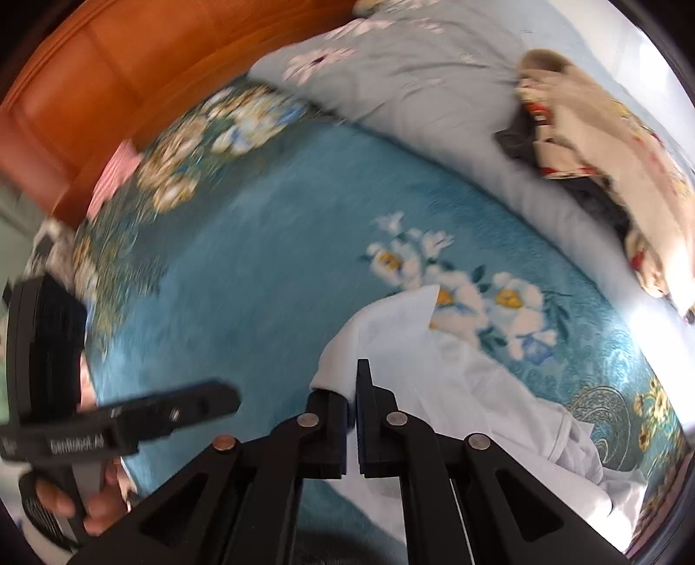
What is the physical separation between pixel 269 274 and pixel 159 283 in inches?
7.59

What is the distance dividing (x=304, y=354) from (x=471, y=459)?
0.216 meters

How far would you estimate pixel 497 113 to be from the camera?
27.8cm

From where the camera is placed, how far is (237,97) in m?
0.484

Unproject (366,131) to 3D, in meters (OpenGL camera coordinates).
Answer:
(0.030, 0.259, -0.357)

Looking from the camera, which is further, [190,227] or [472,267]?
[190,227]

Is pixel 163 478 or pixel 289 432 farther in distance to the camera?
pixel 163 478

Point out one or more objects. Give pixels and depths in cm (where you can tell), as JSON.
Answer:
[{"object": "wooden headboard", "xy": [109, 73]}, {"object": "white garment", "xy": [469, 392], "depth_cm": 20.6}, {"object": "teal flowered bedspread", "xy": [260, 281], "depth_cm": 29.7}]

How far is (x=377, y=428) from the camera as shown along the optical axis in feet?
0.263

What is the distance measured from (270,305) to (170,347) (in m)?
0.157

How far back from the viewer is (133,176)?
46.3 centimetres

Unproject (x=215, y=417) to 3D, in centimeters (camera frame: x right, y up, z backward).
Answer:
(-7.1, -6.4, -12.1)

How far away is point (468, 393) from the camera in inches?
8.02

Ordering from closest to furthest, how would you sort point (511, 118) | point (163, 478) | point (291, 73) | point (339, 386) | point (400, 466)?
point (400, 466) → point (339, 386) → point (163, 478) → point (511, 118) → point (291, 73)

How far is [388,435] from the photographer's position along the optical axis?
77 millimetres

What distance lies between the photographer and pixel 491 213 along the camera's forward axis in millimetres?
277

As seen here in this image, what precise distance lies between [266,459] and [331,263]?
0.798ft

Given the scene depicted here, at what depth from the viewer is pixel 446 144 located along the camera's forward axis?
10.83 inches
